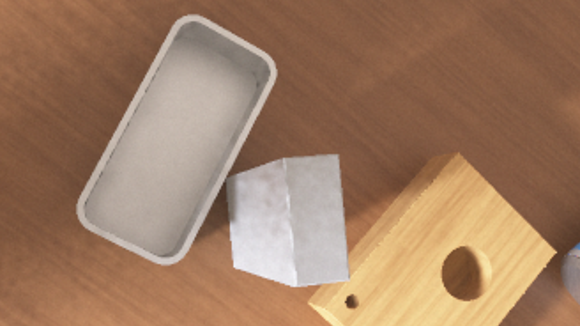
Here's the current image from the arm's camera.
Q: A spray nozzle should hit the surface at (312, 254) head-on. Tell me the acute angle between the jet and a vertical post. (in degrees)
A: 0 degrees
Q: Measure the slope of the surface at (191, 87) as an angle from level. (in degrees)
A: 0 degrees
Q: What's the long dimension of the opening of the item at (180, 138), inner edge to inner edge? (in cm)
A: 12.1 cm
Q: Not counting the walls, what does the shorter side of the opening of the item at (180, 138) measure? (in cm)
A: 5.5 cm
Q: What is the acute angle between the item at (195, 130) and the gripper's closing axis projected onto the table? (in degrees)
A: 62 degrees
